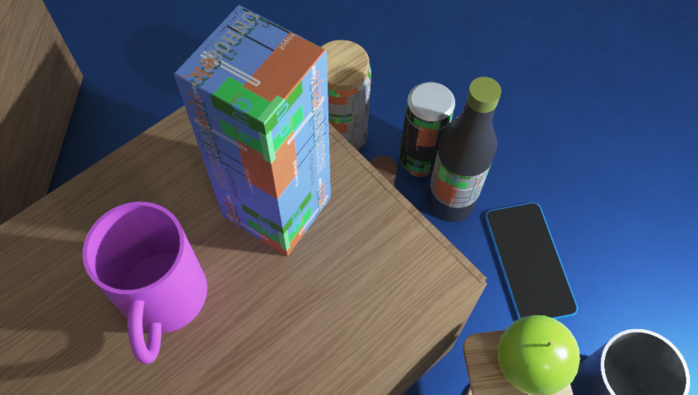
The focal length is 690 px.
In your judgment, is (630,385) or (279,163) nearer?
(279,163)

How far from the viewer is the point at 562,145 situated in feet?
2.953

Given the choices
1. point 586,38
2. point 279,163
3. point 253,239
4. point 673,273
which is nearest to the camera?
point 279,163

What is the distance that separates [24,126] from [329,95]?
1.148ft

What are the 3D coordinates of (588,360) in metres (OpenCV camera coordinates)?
(0.246, 0.167, 0.713)

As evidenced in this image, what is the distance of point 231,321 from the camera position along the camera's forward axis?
1.868 feet

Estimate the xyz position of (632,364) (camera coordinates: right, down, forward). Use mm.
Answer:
(305, 179, 746)

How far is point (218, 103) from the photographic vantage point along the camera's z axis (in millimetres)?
426

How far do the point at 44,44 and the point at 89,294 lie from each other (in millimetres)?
387

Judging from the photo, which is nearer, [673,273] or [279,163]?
[279,163]

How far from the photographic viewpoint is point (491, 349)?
0.650 m

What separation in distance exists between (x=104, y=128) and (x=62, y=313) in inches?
15.35

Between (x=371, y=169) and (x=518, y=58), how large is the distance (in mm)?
426

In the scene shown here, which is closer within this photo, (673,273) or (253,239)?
(253,239)

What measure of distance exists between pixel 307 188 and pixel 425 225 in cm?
12.2

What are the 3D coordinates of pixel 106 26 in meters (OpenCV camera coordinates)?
(-0.343, -0.242, 0.982)

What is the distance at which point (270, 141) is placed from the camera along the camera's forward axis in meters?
0.434

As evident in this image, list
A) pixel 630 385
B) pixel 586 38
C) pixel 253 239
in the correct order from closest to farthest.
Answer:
1. pixel 253 239
2. pixel 630 385
3. pixel 586 38

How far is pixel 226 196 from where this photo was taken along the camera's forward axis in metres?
0.561

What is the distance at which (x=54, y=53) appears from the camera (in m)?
0.851

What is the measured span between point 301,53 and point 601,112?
60.9cm

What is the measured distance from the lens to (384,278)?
0.588m

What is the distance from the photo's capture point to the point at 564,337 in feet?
1.947
